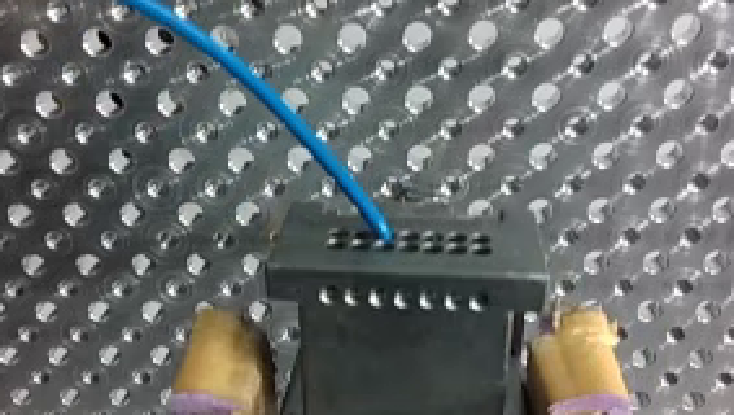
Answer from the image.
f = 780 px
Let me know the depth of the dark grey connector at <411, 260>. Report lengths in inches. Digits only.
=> 4.5
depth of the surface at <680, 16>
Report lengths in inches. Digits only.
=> 9.1
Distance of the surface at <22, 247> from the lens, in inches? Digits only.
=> 11.1
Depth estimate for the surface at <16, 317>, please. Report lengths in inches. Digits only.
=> 11.7
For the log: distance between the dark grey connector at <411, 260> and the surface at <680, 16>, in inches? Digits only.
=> 6.2
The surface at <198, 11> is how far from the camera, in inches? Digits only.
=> 9.5
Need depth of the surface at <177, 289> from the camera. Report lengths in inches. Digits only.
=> 11.3
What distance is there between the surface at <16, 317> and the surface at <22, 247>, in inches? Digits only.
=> 1.2
